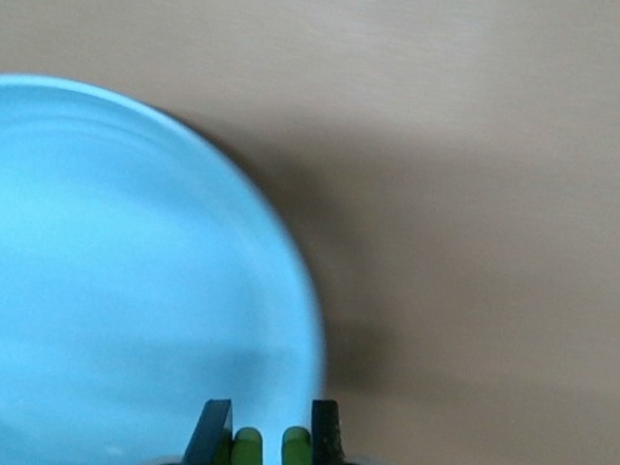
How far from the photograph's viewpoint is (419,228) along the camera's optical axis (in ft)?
0.698

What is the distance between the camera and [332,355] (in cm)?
22.7

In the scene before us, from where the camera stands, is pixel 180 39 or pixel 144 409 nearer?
pixel 180 39

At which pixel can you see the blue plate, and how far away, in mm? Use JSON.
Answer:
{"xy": [56, 302], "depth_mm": 220}

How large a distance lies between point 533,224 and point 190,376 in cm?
14.7

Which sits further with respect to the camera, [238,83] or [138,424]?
[138,424]

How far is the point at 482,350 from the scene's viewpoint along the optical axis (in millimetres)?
224

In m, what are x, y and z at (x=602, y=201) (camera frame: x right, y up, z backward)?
(0.109, 0.012, -0.208)

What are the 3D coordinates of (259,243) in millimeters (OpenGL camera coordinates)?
(-18, -4, -200)

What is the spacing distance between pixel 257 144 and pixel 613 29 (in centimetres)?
13.2

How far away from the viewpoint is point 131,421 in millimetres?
230

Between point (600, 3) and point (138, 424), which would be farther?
point (138, 424)

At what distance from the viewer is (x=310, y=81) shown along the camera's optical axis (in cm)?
20.0

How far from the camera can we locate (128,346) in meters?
0.223

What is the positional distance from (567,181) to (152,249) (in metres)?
0.158

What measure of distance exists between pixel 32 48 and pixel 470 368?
8.21 inches

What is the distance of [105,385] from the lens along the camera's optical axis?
227mm

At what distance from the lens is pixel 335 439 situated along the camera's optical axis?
0.449 ft
